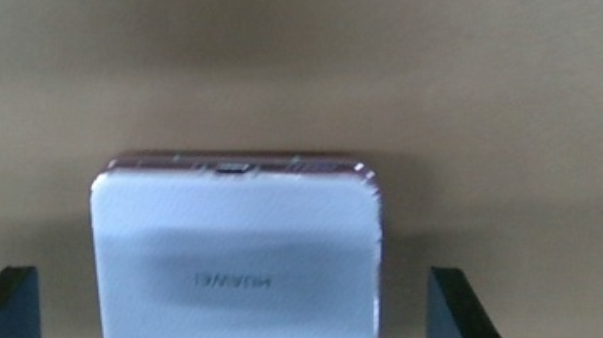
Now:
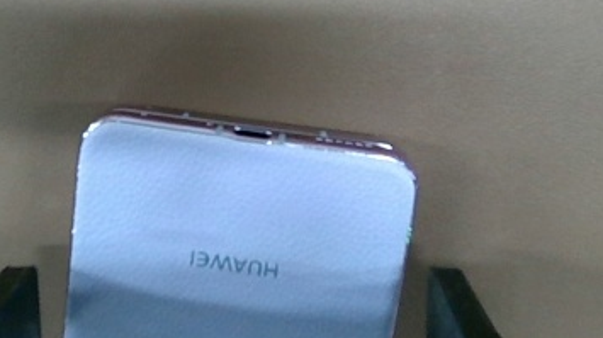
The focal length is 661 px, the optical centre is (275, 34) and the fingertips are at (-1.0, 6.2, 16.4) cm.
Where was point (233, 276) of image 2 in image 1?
[233, 290]
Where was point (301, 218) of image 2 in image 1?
[282, 236]
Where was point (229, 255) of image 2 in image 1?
[227, 273]
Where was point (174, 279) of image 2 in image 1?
[184, 297]
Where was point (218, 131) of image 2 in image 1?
[201, 172]
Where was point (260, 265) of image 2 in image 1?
[254, 279]
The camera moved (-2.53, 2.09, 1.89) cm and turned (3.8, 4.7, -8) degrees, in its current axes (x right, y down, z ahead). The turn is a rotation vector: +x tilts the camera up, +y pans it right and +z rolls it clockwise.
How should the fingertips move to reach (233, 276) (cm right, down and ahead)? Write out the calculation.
Match in image 1: (233, 290)
Lens distortion: small
Without the rotation = (233, 290) rotated by (-3.8, -4.7, 8) degrees = (136, 332)
Parallax in x = 136 - 233 = -97 px
Pixels from centre = 136 - 275 = -139 px
Depth = (focal length * move right - pixels from centre * move ahead) / parallax = (661 * (-2.53) - (-139) * 1.89) / (-97) = (-1672.33 - (-262.71)) / (-97) = -1409.62 / (-97) = 14.5 cm
Right of the camera = (x - centre x) * depth / focal length = (233 - 275) * 14.5 / 661 = -0.9 cm
Down from the camera = (y - centre y) * depth / focal length = (276 - 34) * 14.5 / 661 = 5.3 cm
Offset = (right, down, depth) - fingertips = (-0.9, 5.3, 14.5) - (-1.0, 6.2, 16.4) = (0.1, -0.9, -1.9) cm
Would closing now pinch that exact spot? maybe
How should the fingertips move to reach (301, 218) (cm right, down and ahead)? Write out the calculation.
Match in image 1: (282, 236)
Lens distortion: small
Without the rotation = (282, 236) rotated by (-3.8, -4.7, 8) degrees = (195, 281)
Parallax in x = 195 - 301 = -106 px
Pixels from centre = 195 - 275 = -80 px
Depth = (focal length * move right - pixels from centre * move ahead) / parallax = (661 * (-2.53) - (-80) * 1.89) / (-106) = (-1672.33 - (-151.2)) / (-106) = -1521.13 / (-106) = 14.4 cm
Right of the camera = (x - centre x) * depth / focal length = (301 - 275) * 14.4 / 661 = 0.6 cm
Down from the camera = (y - centre y) * depth / focal length = (218 - 34) * 14.4 / 661 = 4.0 cm
Offset = (right, down, depth) - fingertips = (0.6, 4.0, 14.4) - (-1.0, 6.2, 16.4) = (1.6, -2.2, -2.0) cm
Would closing now pinch that exact spot? no
